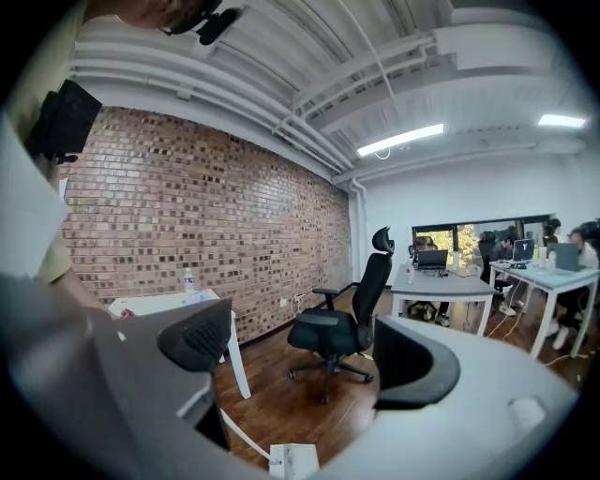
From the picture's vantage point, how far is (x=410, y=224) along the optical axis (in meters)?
2.477

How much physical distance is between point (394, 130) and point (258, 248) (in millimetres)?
2818

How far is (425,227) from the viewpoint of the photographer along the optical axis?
2298 millimetres

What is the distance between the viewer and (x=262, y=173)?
1.604m

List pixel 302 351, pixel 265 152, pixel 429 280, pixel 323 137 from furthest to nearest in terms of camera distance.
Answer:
pixel 323 137 → pixel 265 152 → pixel 302 351 → pixel 429 280

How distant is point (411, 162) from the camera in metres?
1.861

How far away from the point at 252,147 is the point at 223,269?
1415 mm

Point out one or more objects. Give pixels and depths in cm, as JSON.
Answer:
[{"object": "chair", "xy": [342, 319], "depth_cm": 104.1}]

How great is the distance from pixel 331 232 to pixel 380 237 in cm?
178.0

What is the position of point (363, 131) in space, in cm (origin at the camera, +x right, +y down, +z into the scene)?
(104.5, -174.7, 196.4)

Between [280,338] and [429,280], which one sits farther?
[280,338]

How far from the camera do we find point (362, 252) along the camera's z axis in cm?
292.6

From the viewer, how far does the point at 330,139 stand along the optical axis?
2.218 meters

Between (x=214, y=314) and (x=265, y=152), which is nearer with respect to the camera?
(x=214, y=314)

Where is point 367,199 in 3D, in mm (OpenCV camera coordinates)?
(1538, -833, 3042)

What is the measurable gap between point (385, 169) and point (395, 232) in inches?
51.42

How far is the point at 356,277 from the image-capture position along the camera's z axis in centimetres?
321.7

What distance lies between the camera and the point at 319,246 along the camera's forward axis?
2344 mm
